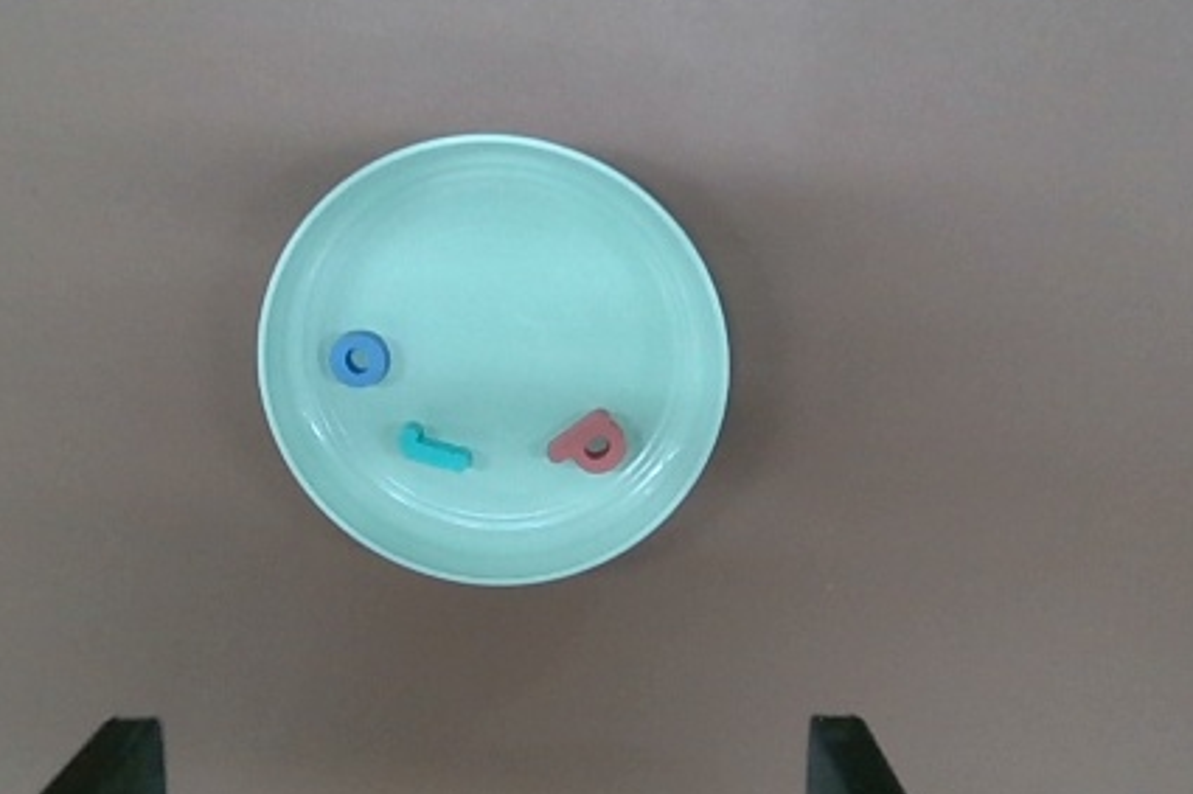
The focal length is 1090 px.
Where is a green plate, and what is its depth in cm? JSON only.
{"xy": [534, 295], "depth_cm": 46.9}
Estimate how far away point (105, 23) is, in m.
0.448
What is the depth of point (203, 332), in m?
0.483
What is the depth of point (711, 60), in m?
0.445
